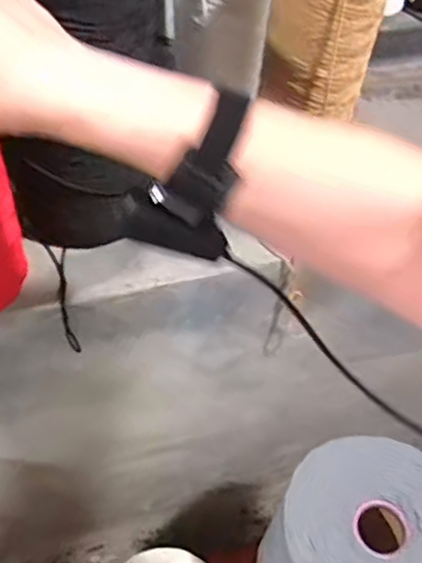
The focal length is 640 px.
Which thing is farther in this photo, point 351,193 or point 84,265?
point 84,265

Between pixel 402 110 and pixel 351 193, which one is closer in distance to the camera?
pixel 351 193

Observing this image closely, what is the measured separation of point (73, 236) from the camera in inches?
24.81

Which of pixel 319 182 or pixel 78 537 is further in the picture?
pixel 78 537

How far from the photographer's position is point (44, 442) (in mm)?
841

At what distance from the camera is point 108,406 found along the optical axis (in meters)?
0.817

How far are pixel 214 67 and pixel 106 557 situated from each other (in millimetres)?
1001

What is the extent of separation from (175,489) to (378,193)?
0.889m

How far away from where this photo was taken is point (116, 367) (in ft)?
2.430

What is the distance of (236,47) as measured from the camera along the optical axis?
60.9 cm

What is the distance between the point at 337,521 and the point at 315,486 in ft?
0.157

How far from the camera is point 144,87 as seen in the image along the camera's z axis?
34.2 cm

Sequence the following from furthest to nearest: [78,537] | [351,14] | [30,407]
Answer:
1. [78,537]
2. [30,407]
3. [351,14]

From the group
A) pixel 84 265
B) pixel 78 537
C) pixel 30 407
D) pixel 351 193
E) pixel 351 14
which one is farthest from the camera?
pixel 78 537

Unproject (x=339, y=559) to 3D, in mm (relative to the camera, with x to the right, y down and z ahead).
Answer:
(151, 330, 755)

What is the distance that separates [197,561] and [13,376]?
517 mm

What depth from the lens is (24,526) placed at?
41.18 inches

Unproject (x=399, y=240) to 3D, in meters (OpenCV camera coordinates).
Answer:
(0.096, -0.021, 0.332)

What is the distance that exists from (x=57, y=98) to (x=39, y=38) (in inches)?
1.39

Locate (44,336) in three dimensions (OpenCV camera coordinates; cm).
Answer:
(-17.1, 5.6, 64.1)

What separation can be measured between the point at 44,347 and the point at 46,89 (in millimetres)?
399

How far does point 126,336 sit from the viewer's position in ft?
2.239

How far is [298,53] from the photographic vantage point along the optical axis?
20.09 inches
